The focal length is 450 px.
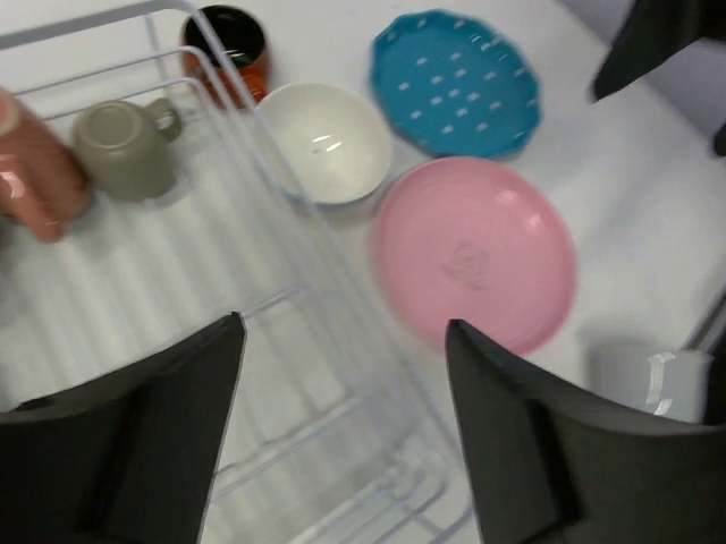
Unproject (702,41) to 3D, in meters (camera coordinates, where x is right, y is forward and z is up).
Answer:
(0.219, 0.282, 0.150)

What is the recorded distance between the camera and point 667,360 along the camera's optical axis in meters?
0.343

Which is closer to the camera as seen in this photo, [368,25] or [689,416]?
[689,416]

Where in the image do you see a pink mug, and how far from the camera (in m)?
(33,170), 0.291 m

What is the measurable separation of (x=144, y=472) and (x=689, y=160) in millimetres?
661

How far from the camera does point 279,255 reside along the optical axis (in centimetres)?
39.2

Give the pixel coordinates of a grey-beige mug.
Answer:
(124, 151)

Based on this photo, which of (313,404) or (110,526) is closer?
(110,526)

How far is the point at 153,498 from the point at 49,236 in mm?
284

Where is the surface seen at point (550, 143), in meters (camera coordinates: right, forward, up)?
(0.214, 0.500, 0.149)

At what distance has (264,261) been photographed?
38.8 cm

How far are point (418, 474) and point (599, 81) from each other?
1.033 ft

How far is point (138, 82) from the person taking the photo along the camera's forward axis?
419 millimetres

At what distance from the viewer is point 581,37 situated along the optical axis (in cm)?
57.0

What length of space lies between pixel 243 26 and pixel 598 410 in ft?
1.448

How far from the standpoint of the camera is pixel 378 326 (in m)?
0.390

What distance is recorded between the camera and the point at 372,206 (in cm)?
42.5

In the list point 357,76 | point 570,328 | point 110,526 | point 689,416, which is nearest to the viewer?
point 110,526

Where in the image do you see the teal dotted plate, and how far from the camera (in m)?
(457, 82), 0.488 m

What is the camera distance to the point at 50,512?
2.47 inches
